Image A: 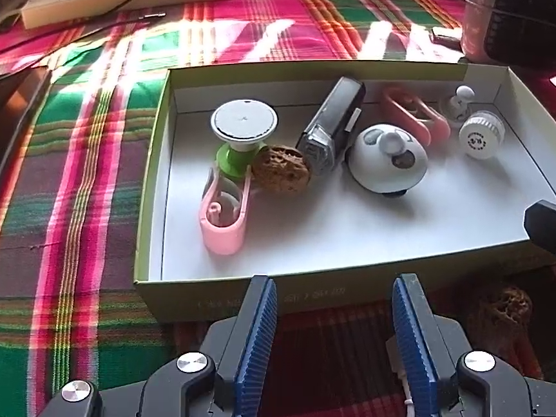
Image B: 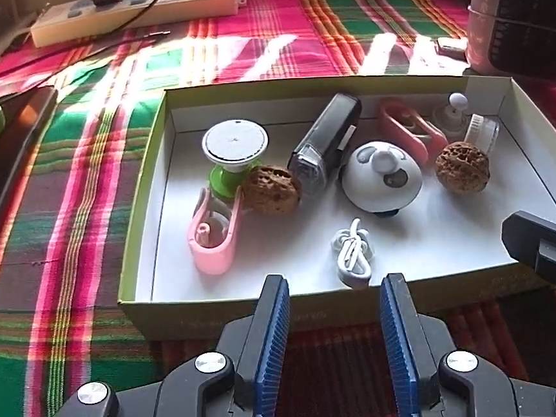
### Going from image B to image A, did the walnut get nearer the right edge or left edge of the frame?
Left edge

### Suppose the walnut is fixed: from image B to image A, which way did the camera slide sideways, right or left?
Right

